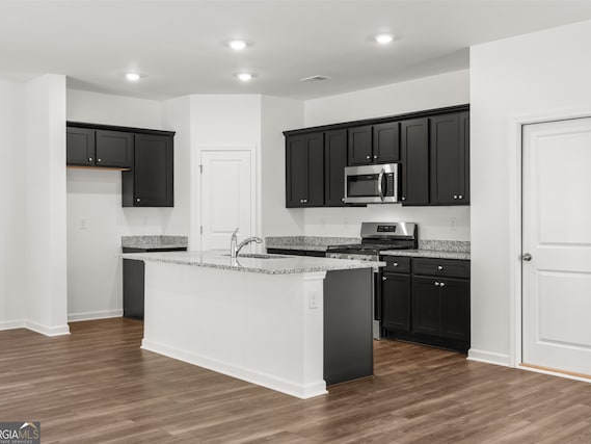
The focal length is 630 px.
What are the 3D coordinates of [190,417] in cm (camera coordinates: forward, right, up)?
(389, -64, -120)

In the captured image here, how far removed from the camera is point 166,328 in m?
5.76

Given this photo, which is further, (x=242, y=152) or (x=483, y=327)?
(x=242, y=152)

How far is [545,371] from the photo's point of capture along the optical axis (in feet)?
16.4

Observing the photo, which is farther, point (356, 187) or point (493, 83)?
point (356, 187)

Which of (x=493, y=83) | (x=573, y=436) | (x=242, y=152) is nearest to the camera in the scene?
(x=573, y=436)

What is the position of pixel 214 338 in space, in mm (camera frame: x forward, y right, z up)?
(5165, -660, -949)

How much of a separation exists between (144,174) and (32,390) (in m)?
3.78

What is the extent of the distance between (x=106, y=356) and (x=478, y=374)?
3.22m

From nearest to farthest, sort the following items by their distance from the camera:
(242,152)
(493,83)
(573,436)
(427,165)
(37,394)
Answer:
(573,436) < (37,394) < (493,83) < (427,165) < (242,152)

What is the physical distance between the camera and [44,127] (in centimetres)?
688

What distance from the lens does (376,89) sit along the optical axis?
7.38 meters

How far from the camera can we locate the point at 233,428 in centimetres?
367

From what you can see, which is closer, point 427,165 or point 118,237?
point 427,165

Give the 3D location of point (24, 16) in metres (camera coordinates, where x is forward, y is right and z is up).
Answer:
(4.82, -2.05, 1.56)

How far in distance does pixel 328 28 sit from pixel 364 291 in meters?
2.12

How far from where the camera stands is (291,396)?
14.2ft

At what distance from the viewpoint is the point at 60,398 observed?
4.33m

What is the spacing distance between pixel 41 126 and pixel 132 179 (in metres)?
1.25

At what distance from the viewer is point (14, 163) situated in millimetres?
7177

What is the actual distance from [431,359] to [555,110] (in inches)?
91.1

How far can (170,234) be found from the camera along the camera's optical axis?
8.15 meters

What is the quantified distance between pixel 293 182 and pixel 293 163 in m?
0.23
